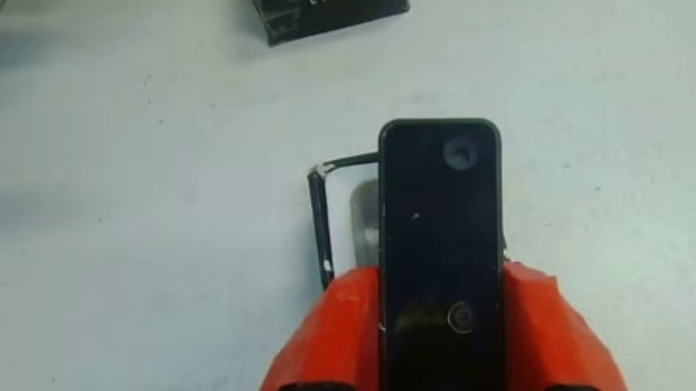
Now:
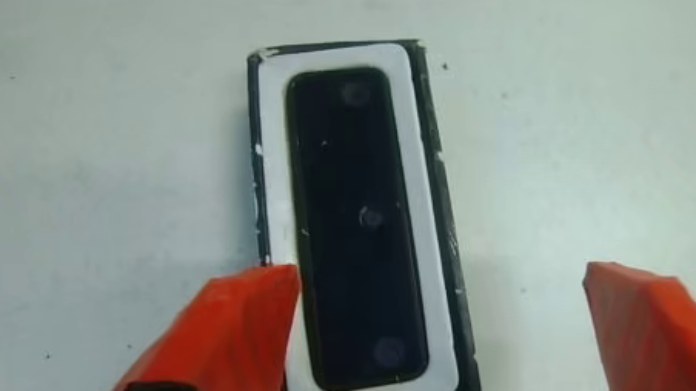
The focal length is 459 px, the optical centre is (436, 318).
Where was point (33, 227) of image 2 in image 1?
[118, 362]
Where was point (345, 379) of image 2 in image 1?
out of view
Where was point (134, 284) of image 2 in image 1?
out of view
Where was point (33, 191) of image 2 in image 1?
[118, 329]
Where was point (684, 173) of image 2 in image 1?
out of view
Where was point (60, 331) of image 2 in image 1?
out of view
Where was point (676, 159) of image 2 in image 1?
out of view
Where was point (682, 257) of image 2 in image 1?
out of view
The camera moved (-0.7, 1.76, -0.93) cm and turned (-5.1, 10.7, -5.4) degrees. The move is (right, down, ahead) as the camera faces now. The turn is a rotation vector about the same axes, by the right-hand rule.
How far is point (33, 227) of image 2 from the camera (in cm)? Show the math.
Match in image 1: (118, 362)
Lens distortion: small
Corrected for the turn = (118, 362) rotated by (5.1, -10.7, 5.4) degrees = (-30, 285)
Parallax in x = -30 - 33 = -63 px
Pixels from centre = -30 - 436 = -466 px
Depth = (focal length × move right - pixels from centre × move ahead) / parallax = (459 × (-0.7) - (-466) × (-0.93)) / (-63) = (-321.3 - 433.38) / (-63) = -754.68 / (-63) = 12.0 cm
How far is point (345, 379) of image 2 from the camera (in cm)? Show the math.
Match in image 1: out of view, so can't triangulate
Depth ≈ 10.9 cm
